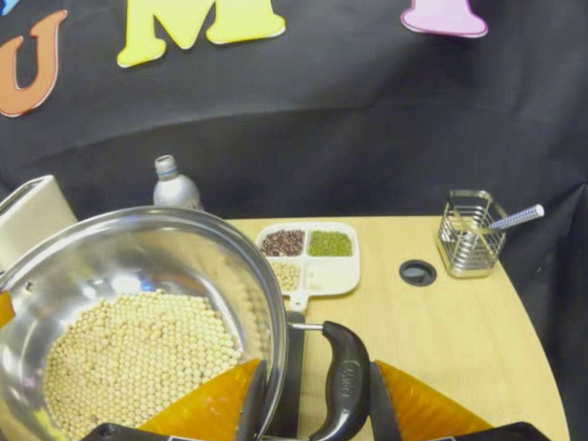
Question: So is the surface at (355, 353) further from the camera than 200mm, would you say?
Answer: no

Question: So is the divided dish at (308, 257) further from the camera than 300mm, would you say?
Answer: yes

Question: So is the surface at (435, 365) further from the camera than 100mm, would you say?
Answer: yes

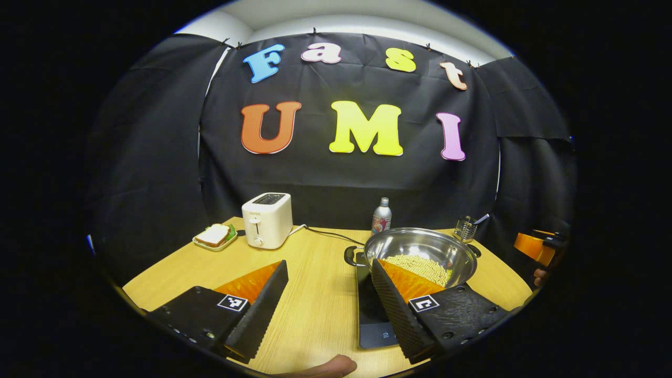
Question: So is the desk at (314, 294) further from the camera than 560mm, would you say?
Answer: no

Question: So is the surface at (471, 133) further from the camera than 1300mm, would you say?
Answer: no

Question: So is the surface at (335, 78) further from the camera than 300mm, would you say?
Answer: yes

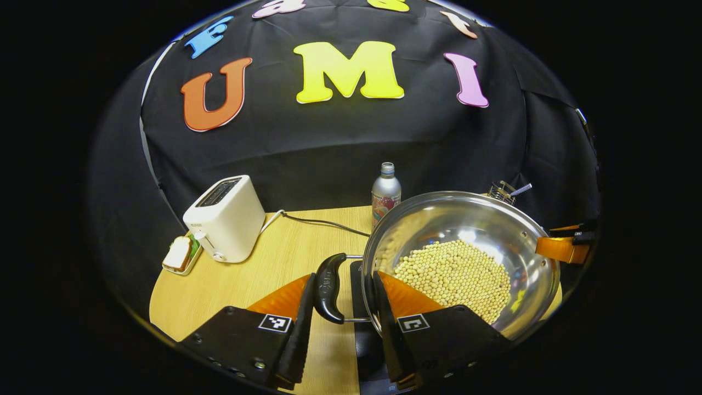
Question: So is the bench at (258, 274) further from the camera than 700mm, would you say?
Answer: no

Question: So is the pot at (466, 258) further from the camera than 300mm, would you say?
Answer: no

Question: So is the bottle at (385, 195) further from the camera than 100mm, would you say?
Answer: yes

